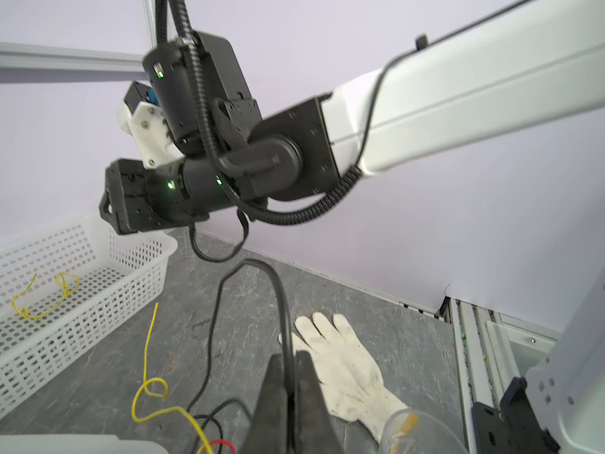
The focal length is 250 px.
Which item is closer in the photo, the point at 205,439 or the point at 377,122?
the point at 377,122

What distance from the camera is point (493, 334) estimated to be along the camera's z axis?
1.649 ft

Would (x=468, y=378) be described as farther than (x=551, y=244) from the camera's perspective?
No

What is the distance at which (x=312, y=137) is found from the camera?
0.161 m

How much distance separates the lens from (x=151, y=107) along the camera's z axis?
25.2 cm

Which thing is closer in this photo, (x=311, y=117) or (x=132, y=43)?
(x=311, y=117)

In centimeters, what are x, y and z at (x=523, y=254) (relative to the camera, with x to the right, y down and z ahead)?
(40.1, 4.6, 49.6)

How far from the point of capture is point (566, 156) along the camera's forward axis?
420mm

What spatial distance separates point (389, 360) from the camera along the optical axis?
0.431 m

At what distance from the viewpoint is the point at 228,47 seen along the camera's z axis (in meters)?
0.193

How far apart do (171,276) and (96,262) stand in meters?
0.174

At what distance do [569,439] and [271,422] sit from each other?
0.274 meters

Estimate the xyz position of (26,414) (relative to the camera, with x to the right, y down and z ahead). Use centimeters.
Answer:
(-35.7, 22.5, 30.6)

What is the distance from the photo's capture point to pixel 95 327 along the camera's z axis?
367mm

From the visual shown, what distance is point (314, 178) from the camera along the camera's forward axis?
17.1 centimetres

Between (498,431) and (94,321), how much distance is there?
22.70 inches

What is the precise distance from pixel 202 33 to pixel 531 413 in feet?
1.321
